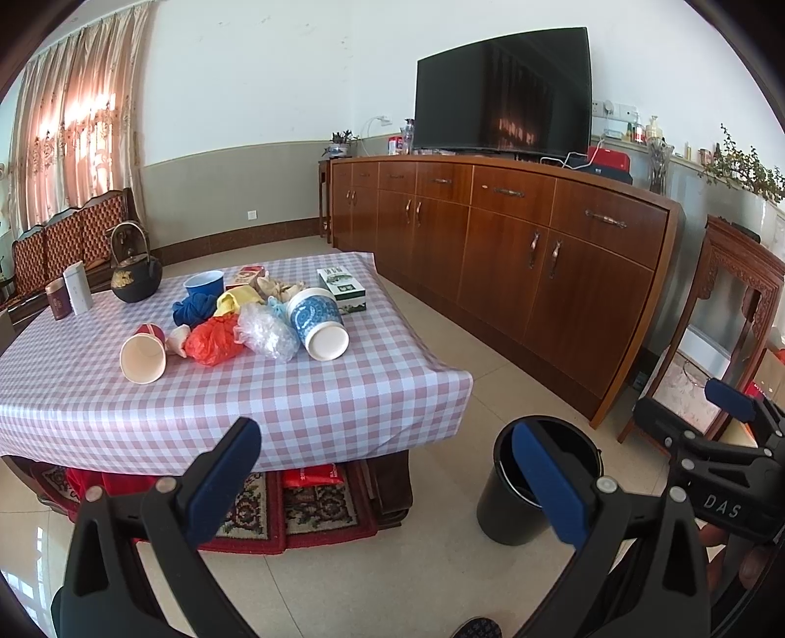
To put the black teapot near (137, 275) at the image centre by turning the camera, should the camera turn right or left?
left

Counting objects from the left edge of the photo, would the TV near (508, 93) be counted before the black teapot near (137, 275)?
no

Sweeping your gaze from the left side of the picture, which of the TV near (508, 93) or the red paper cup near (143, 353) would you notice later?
the TV

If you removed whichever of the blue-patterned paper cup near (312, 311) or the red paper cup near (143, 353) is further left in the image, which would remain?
the blue-patterned paper cup

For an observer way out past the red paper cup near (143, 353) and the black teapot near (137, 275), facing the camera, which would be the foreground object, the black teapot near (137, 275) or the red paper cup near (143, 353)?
the black teapot

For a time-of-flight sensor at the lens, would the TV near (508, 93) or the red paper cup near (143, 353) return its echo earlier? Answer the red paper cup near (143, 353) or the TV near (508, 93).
the red paper cup

